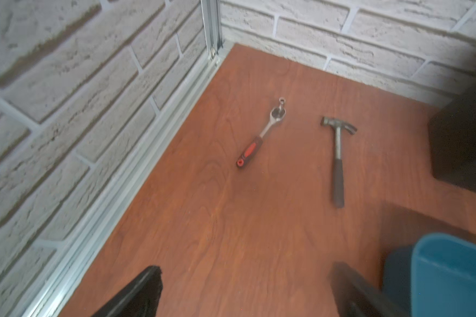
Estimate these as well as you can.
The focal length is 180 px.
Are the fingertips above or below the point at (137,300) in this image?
above
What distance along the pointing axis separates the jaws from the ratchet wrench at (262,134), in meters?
~0.268 m
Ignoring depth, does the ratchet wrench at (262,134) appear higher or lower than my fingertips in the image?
higher
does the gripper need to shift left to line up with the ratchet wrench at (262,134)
no
